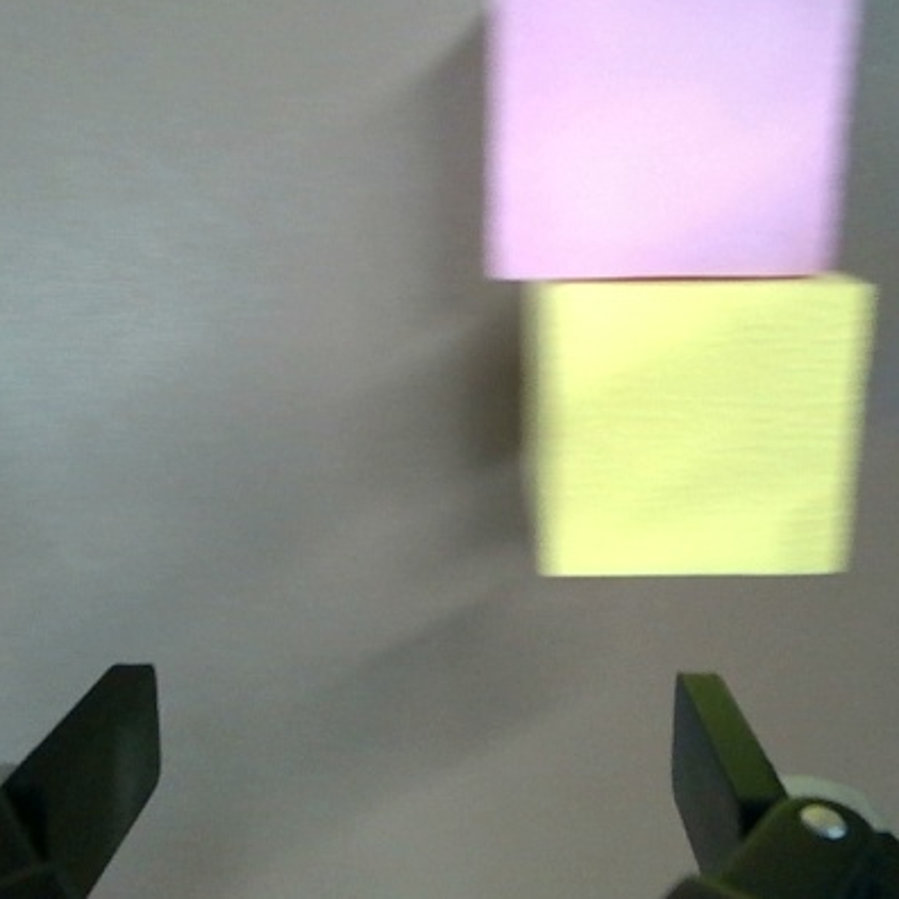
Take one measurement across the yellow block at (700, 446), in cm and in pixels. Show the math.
Actual size ≈ 5.9 cm
Opposite edges: (700, 282), (700, 575)
Size in pixels = 575 − 282 = 293 px
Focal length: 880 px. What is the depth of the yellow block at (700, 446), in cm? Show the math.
Depth = focal length × actual size ÷ size in pixels = 880 × 5.9 ÷ 293 = 17.7 cm
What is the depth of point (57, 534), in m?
0.248
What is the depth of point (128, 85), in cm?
21.6
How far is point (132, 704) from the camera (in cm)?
14.0
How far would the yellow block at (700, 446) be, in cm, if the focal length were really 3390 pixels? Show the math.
Depth = focal length × actual size ÷ size in pixels = 3390 × 5.9 ÷ 293 = 68.3 cm
